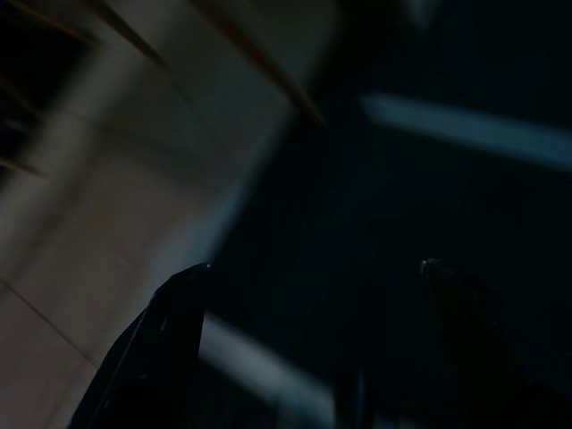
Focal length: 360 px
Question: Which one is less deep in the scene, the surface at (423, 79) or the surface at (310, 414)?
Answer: the surface at (310, 414)

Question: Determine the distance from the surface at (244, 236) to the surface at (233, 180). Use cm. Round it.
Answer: 16 cm

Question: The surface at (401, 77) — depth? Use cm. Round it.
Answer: 85 cm

